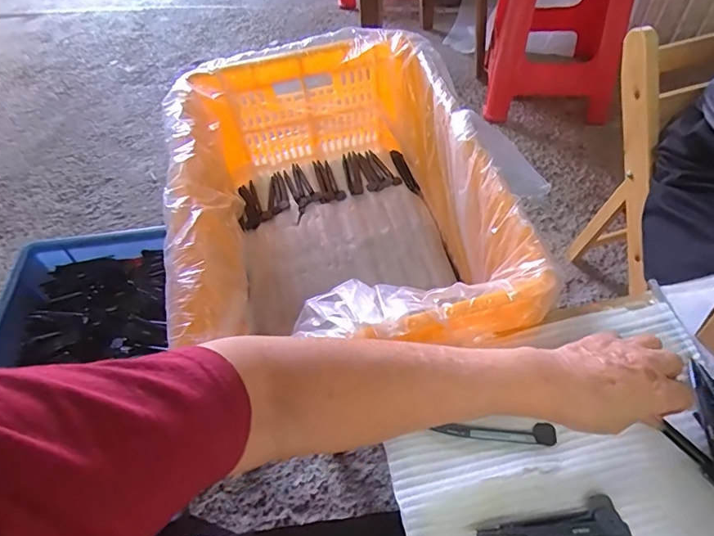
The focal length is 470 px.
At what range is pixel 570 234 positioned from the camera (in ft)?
3.694

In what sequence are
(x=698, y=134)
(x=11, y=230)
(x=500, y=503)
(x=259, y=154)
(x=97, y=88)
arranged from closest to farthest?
(x=500, y=503) → (x=698, y=134) → (x=259, y=154) → (x=11, y=230) → (x=97, y=88)

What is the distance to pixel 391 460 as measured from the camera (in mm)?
365

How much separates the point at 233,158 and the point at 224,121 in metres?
0.080

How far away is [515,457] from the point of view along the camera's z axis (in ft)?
1.182

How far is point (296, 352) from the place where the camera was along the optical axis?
0.284m

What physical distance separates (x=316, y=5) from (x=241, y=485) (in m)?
1.559

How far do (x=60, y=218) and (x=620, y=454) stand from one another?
4.383ft

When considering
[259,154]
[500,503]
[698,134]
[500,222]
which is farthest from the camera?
[259,154]

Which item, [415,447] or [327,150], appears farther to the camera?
[327,150]

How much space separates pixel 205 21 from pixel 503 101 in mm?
1075

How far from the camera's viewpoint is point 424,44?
644 millimetres

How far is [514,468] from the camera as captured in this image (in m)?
0.354

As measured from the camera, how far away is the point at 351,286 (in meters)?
0.462

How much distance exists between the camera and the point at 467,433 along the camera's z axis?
373 mm

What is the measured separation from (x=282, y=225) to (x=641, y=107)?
0.576 meters

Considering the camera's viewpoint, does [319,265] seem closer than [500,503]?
No

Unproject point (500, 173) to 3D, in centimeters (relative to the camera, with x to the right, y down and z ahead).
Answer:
(15.0, -10.0, 48.9)

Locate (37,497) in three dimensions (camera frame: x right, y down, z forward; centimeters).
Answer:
(-11.5, 8.3, 17.6)

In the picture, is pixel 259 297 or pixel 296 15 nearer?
pixel 259 297

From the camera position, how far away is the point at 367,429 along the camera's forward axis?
0.982 feet

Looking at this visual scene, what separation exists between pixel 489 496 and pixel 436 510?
41 millimetres

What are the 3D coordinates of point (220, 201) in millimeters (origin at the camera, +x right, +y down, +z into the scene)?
(-159, -78, 554)
